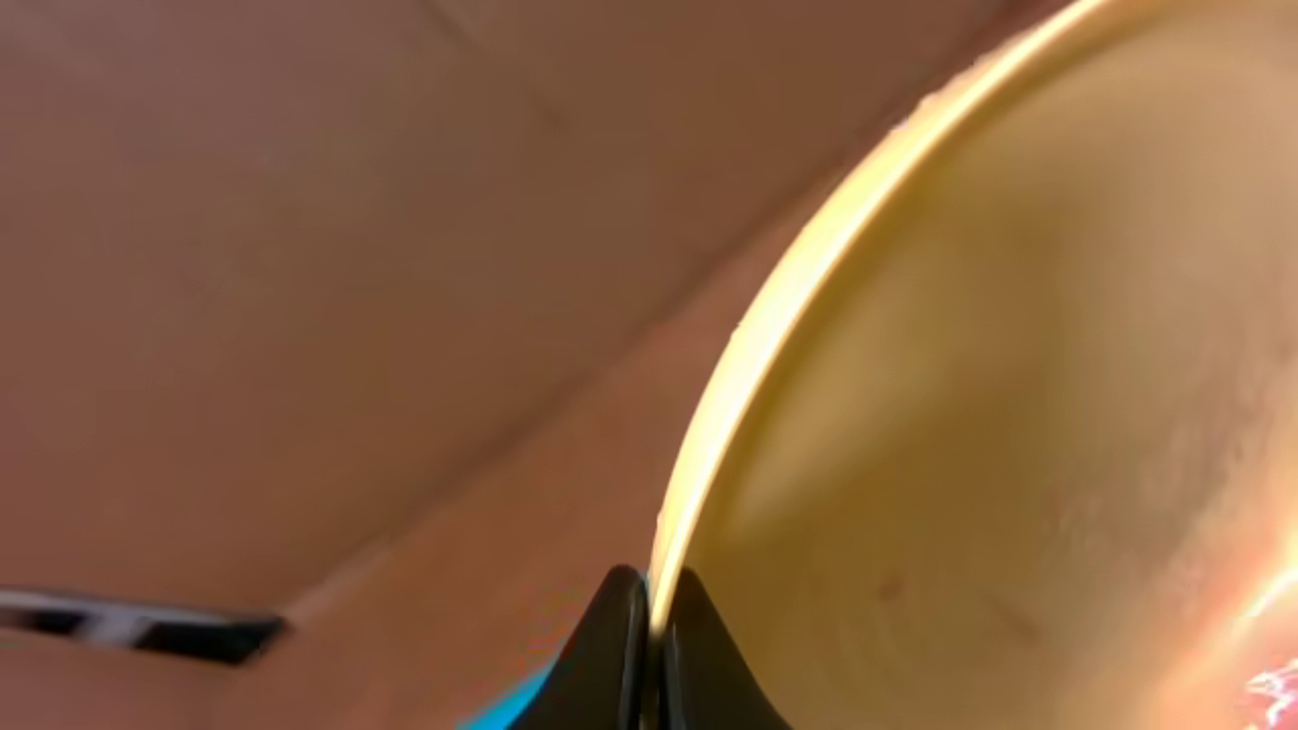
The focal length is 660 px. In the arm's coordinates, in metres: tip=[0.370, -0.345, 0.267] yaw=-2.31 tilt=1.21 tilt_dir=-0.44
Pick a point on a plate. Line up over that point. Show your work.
Plate: at (1017, 408)
Where the gripper would land: below the picture
Offset right in the picture ≈ 0.052 m
Offset up in the picture ≈ 0.028 m
Picture right, in the arm's axes = (cos(yaw), sin(yaw)) = (cos(-2.31), sin(-2.31)) = (-0.674, -0.739)
Picture up, in the arm's axes = (-sin(yaw), cos(yaw)) = (0.739, -0.674)
Move = offset right · picture right + offset up · picture up = 0.052 · (-0.674, -0.739) + 0.028 · (0.739, -0.674) = (-0.014, -0.057) m
Goal = tip + move = (0.370, -0.345) + (-0.014, -0.057) = (0.356, -0.402) m
Length of the move = √((-0.014)² + (-0.057)²) = 0.059 m
Lined up already (within 0.02 m)? 0.059 ≥ 0.02, so no
